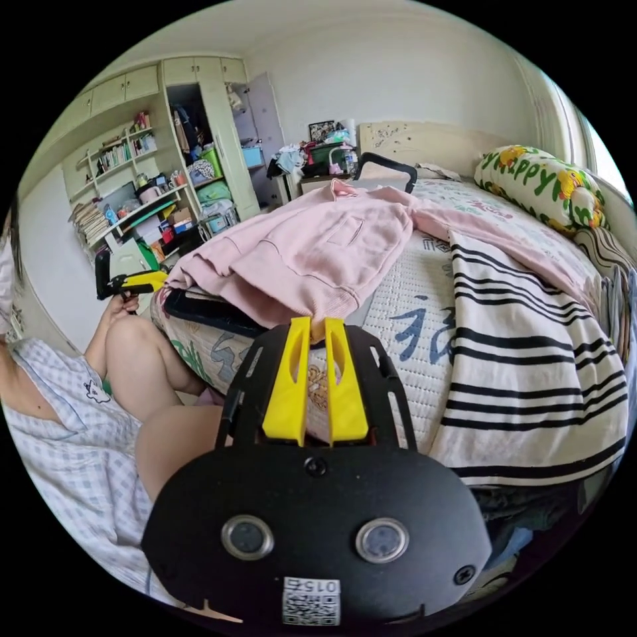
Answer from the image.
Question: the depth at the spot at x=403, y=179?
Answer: The distance between the lens and the spot at x=403, y=179 is 1209 millimetres.

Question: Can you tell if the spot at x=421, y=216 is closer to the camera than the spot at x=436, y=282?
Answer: No.

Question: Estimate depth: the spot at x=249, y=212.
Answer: The distance from the camera to the spot at x=249, y=212 is 2379 millimetres.

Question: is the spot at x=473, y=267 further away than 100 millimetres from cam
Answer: Yes.

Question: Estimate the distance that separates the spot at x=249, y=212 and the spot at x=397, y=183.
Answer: The distance of the spot at x=249, y=212 from the spot at x=397, y=183 is about 2194 millimetres.

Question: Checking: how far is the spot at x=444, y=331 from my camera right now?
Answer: The depth of the spot at x=444, y=331 is 196 millimetres.

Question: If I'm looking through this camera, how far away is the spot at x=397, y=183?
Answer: Along the camera's viewing axis, the spot at x=397, y=183 is 1017 millimetres out.

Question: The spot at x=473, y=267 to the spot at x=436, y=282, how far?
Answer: The real-world distance between the spot at x=473, y=267 and the spot at x=436, y=282 is approximately 66 millimetres.

